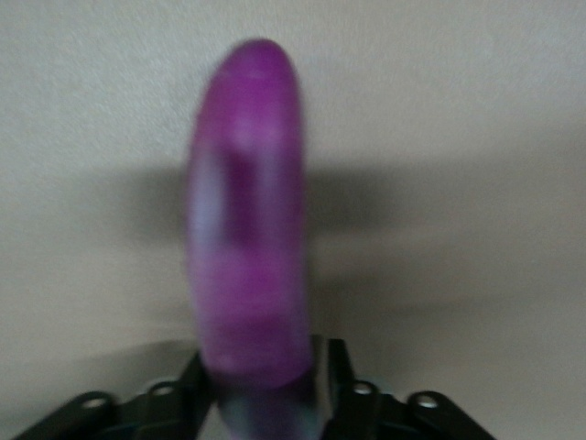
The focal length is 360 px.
depth of the spot at [247, 229]
Answer: Approximately 0.110 m.
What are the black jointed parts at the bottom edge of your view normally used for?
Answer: Gripping and holding objects
I need to know which is nearer the camera, the point at [61, 86] or the point at [371, 374].
Answer: Looks like the point at [61, 86].
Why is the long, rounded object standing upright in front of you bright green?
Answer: It isn't green; the long, rounded object is purple.
Checking: how far is the point at [555, 217] from my camera right now?
Answer: The depth is 0.165 m.
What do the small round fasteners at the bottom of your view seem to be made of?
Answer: Shiny metal
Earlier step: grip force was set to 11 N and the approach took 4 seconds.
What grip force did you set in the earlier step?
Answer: I set the grip force to 11 N.
Give an estimate of the distance between the spot at [247, 229] and the point at [555, 217].
Answer: approx 0.147 m
